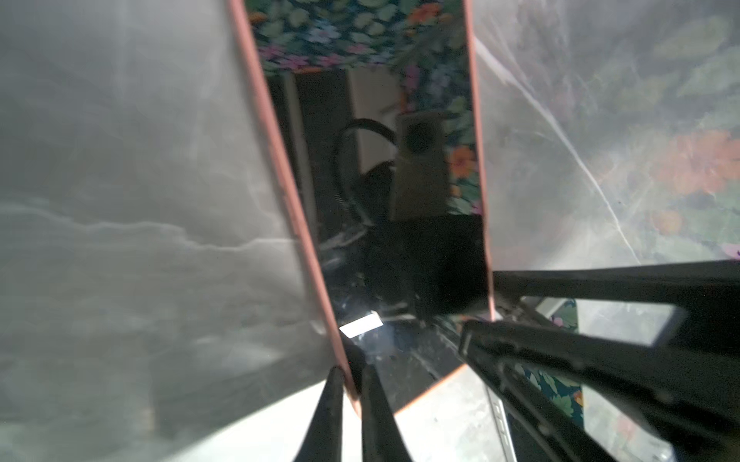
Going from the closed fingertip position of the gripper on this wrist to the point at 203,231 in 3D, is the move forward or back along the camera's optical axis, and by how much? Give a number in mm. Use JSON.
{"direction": "back", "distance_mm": 19}

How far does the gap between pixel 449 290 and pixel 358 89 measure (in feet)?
0.271

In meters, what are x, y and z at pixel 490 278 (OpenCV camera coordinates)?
(0.061, 0.019, 0.116)

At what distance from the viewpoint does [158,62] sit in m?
0.064

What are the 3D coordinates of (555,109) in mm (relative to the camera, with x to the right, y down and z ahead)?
(102, -59, 131)

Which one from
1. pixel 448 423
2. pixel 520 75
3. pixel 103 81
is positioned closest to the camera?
pixel 103 81

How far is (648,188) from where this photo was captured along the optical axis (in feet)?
0.627

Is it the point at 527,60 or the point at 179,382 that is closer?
the point at 179,382

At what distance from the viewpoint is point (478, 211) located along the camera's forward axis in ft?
0.356

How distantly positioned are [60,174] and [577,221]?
22.7 centimetres

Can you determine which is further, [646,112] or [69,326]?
[646,112]

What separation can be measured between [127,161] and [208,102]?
24 mm

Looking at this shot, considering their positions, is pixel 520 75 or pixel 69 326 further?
pixel 520 75

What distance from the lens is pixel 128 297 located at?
0.229 ft

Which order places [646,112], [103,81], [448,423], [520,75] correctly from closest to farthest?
[103,81], [520,75], [448,423], [646,112]

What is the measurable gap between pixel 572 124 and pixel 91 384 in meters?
0.222

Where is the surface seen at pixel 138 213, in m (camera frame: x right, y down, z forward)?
(-0.057, -0.005, 0.068)

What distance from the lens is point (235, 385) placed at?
8.6 cm

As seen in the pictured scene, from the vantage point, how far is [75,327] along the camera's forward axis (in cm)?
6.6

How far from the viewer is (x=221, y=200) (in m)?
0.075

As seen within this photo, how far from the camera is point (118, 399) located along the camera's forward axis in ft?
0.239

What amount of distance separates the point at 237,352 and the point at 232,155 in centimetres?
5.9

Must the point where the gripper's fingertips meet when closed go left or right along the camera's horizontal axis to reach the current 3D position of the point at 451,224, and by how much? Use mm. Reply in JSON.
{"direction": "right", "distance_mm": 40}

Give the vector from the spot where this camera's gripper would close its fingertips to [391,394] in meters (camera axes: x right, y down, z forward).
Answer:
(0.016, 0.013, 0.015)

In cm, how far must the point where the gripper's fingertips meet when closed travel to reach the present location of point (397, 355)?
2.3

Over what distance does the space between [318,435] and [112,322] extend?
61mm

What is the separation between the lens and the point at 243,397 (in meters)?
0.088
